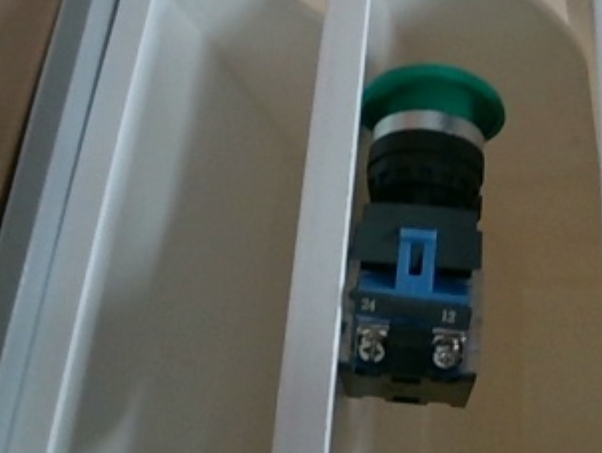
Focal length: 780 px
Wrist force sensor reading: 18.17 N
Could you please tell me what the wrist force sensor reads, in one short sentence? The wrist force sensor reads 18.17 N.
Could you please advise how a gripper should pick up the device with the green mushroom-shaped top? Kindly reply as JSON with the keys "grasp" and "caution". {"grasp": "Hold it gently but firmly around the black body", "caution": "Avoid pressing the green top or touching the metal screw terminals"}
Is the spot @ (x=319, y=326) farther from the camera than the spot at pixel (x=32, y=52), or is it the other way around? That's the spot at pixel (x=32, y=52).
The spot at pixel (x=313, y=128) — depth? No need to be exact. I'd say 19cm.
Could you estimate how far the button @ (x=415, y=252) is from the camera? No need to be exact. Roughly 17cm from the viewpoint.
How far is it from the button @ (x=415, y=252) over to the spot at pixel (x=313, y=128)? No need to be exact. The distance is about 4cm.
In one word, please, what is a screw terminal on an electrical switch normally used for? Wiring
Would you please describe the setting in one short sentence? The view shows pale, smooth-walled compartments separated by a light-coloured divider.
